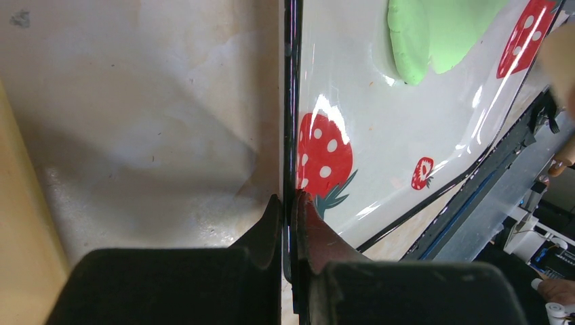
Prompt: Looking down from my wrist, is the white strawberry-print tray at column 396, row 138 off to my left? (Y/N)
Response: N

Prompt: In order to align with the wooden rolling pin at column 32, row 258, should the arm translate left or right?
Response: Left, I think.

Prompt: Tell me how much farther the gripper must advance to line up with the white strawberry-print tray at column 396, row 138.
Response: It's 60 millimeters.

